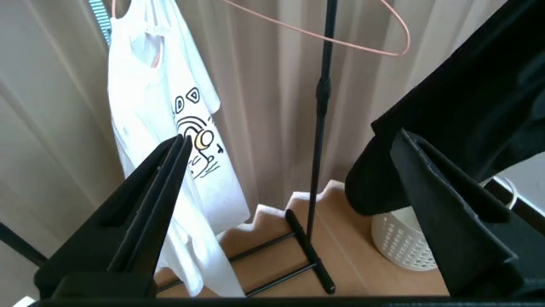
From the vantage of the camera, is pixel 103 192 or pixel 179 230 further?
pixel 103 192

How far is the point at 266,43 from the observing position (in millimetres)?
745

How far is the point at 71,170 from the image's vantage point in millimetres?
739

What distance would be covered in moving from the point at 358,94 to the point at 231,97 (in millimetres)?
516

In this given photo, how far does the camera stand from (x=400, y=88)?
1124mm

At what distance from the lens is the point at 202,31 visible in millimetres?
642

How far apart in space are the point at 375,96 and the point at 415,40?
0.23 meters

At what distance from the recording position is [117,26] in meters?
0.32

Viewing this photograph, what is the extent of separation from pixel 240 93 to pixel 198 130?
25.3cm

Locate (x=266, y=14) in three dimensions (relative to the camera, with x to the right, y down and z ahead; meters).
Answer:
(-0.011, -0.343, 0.694)

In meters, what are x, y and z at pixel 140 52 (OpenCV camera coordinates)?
(-0.177, -0.136, 0.376)

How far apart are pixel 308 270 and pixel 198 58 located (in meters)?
0.94

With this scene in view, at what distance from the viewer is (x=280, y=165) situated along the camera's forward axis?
111.3 cm

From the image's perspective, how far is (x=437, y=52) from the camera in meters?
1.07

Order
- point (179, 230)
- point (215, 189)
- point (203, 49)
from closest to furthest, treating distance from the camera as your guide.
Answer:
point (179, 230) < point (203, 49) < point (215, 189)

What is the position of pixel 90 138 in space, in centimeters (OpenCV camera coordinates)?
(-47.9, -3.7, 73.4)

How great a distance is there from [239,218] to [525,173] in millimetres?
1255

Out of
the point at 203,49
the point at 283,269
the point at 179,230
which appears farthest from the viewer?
the point at 283,269

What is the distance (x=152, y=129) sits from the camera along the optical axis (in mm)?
358

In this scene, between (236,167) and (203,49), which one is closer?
(203,49)

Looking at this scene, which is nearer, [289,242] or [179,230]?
[179,230]

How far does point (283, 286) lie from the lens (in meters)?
1.13

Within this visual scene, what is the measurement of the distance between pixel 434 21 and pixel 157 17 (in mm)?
926
